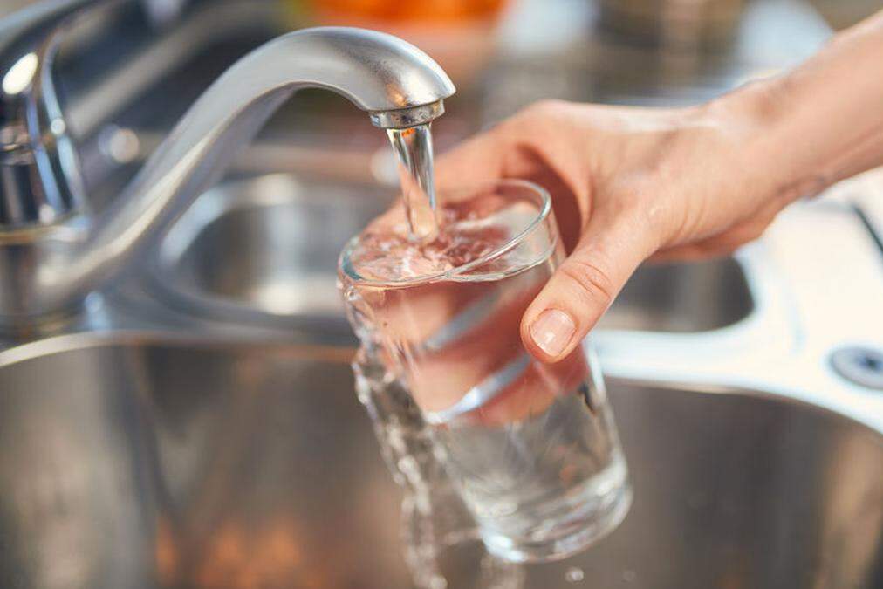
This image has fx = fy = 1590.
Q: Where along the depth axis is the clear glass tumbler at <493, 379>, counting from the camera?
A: ~54.6 centimetres.
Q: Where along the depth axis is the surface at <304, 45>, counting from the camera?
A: ~52.9 centimetres.
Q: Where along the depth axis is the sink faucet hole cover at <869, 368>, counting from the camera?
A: ~65.1 centimetres.
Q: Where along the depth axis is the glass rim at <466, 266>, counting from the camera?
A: ~51.7 centimetres.
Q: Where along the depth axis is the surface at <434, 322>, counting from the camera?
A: ~53.1 centimetres.
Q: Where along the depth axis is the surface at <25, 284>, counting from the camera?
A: ~64.6 centimetres.
